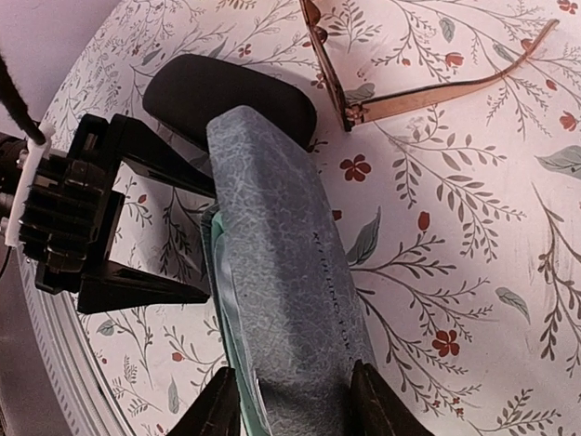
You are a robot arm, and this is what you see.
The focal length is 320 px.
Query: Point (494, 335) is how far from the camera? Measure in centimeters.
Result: 12.4 cm
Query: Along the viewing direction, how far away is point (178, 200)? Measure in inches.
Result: 9.0 in
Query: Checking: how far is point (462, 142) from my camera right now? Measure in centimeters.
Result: 14.9 cm
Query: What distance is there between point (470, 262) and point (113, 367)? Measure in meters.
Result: 0.286 m
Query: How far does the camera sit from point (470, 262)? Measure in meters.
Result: 0.136 m
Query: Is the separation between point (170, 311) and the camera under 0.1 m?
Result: no
